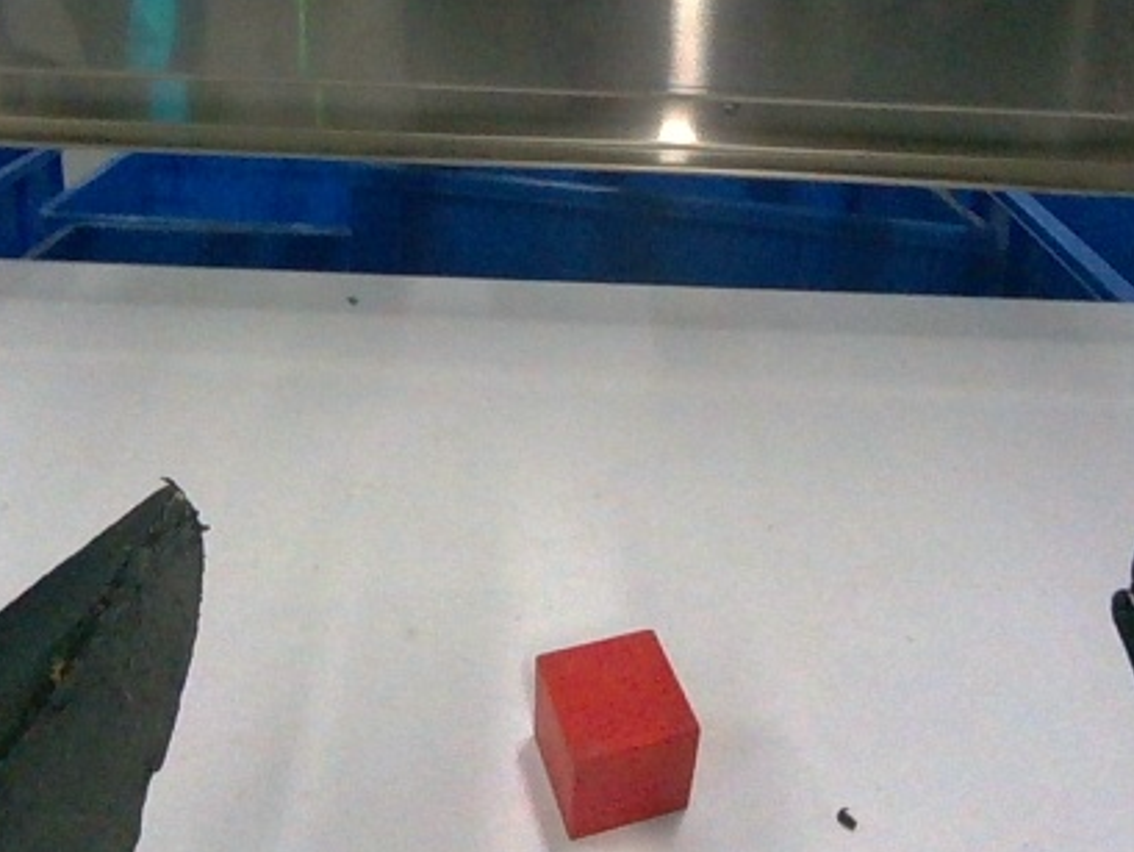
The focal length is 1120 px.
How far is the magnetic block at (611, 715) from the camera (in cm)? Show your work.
Real size ≈ 4.7 cm
Opposite edges: (592, 642), (640, 819)
Size in the image = √((640 − 592)² + (819 − 642)²) = 183 px
Depth = focal length × real size ÷ size in the image = 1120 × 4.7 ÷ 183 = 28.8 cm
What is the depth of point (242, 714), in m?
0.328
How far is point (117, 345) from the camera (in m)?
0.488
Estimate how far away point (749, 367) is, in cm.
49.2
